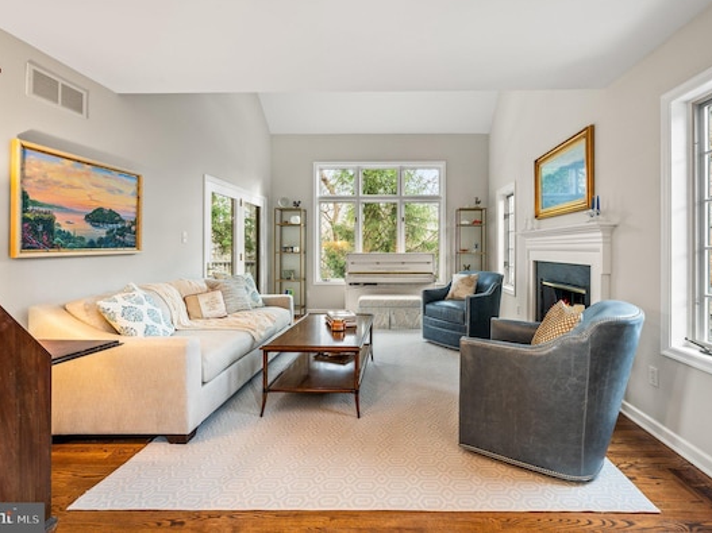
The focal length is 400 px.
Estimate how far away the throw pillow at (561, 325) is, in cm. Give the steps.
Endpoints: (531, 344), (584, 306)
True size ~ 37.8 cm
Apparent size = sqrt((584 - 531)**2 + (344 - 306)**2) = 65 px
Depth = focal length * true size / apparent size = 400 * 37.8 / 65 = 232.6 cm
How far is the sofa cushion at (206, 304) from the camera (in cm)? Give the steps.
Endpoints: (185, 305), (225, 305)
True size ~ 38.1 cm
Apparent size = 225 - 185 = 40 px
Depth = focal length * true size / apparent size = 400 * 38.1 / 40 = 381.0 cm
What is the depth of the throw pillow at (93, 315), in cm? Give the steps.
Endpoints: (63, 305), (117, 334)
True size ~ 39.6 cm
Apparent size = sqrt((117 - 63)**2 + (334 - 305)**2) = 61 px
Depth = focal length * true size / apparent size = 400 * 39.6 / 61 = 259.7 cm
